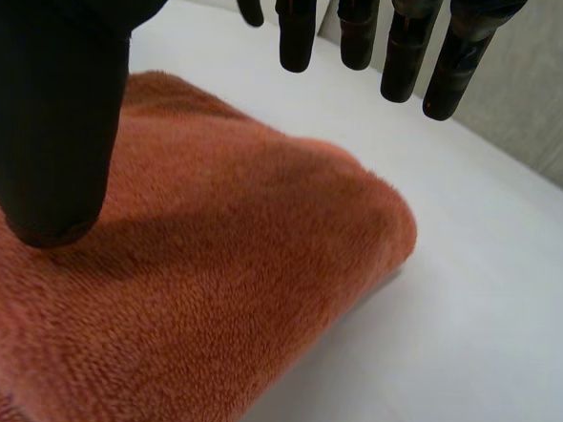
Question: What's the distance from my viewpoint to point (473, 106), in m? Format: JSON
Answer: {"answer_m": 0.647}

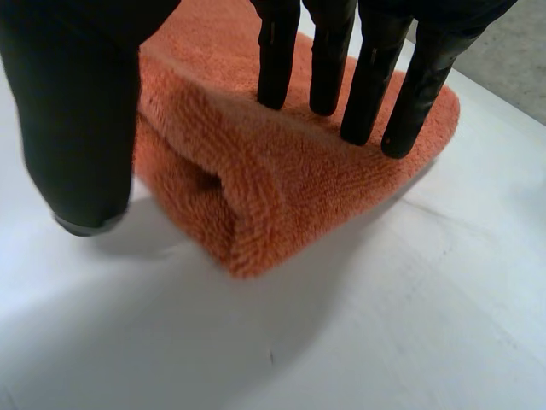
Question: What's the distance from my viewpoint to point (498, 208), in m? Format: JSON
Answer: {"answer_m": 0.242}

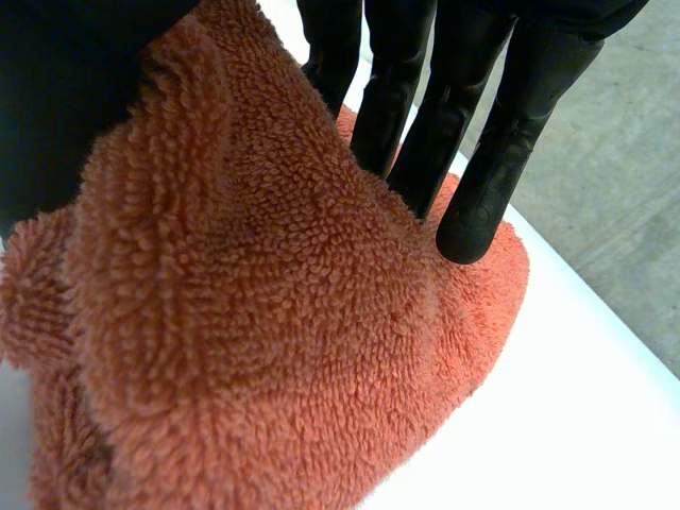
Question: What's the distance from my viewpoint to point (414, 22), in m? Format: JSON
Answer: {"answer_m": 0.112}

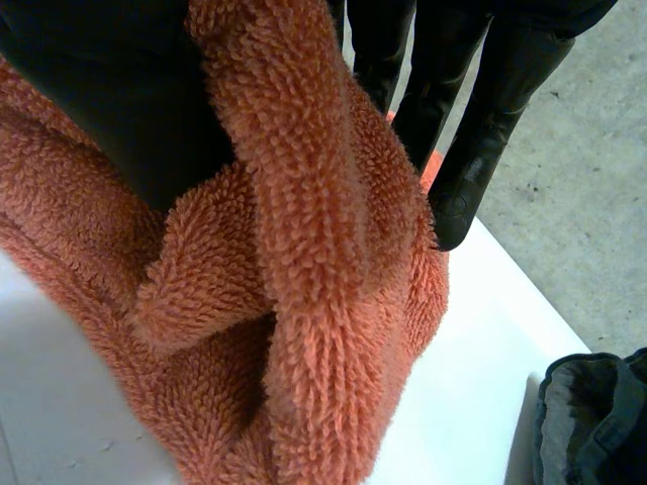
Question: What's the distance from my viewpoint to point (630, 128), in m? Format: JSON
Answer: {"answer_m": 0.447}

